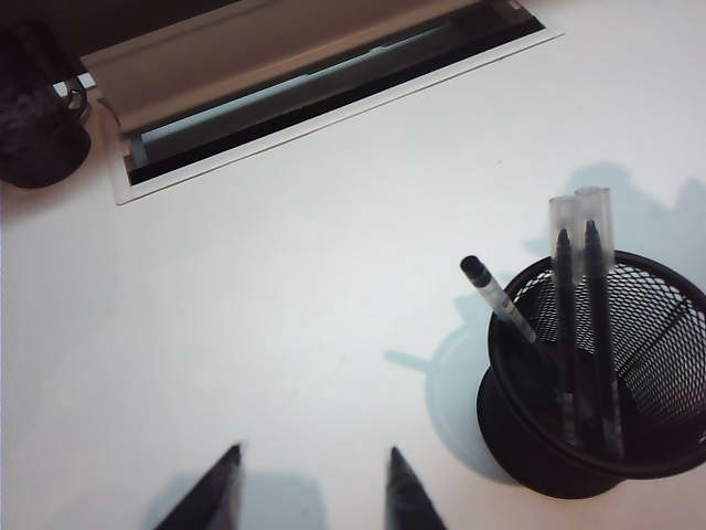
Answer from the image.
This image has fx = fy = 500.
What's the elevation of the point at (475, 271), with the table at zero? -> around 5.3 inches
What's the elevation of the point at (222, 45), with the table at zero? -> around 1.1 inches
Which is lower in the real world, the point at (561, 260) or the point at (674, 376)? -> the point at (674, 376)
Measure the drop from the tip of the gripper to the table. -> around 7.3 inches
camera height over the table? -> around 11.2 inches
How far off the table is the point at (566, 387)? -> around 2.2 inches
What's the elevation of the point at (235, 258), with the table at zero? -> around 0.0 inches
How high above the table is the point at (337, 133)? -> around 0.0 inches
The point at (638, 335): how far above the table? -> around 2.1 inches
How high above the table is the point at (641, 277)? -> around 3.6 inches
